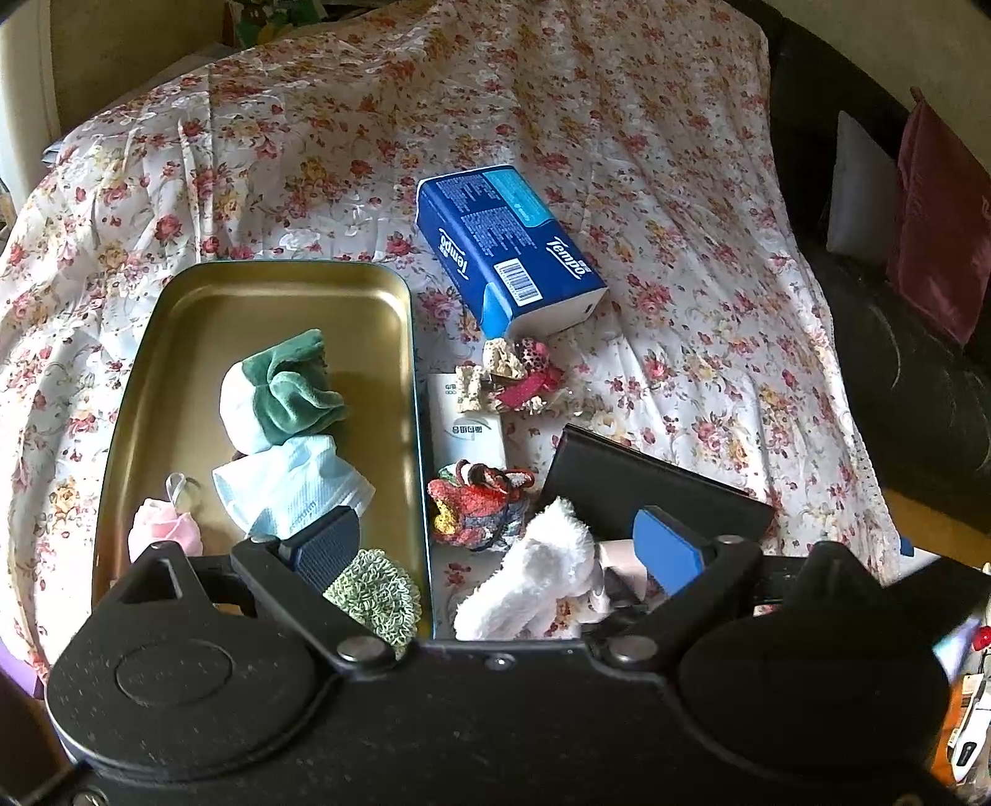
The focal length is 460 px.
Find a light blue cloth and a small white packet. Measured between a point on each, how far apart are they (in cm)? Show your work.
Light blue cloth: at (292, 484), depth ~ 22.4 cm
Small white packet: at (471, 428), depth ~ 30.7 cm
Gap in the image plane ~ 9.4 cm
Depth gap = 30.7 - 22.4 = 8.3 cm
Total distance = sqrt(gap in the image plane**2 + depth gap**2) = sqrt(9.4**2 + 8.3**2) = 12.5 cm
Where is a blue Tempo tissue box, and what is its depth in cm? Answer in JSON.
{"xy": [508, 248], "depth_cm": 33.5}
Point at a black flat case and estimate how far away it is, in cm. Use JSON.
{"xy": [651, 478], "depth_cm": 28.5}
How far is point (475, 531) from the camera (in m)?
0.258
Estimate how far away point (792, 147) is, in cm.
81.9
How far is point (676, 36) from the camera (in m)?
0.673
